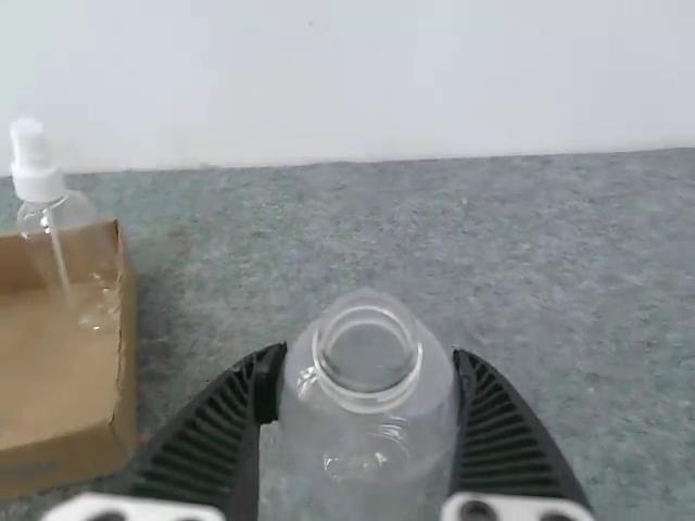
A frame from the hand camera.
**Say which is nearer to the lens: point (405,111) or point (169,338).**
point (169,338)

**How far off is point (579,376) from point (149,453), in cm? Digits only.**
34.9

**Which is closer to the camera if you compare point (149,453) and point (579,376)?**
point (149,453)

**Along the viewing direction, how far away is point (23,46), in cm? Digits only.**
41.8

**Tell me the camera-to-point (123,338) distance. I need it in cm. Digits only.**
29.7

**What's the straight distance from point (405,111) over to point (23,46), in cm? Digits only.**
35.2

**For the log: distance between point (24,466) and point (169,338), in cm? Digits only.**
11.9

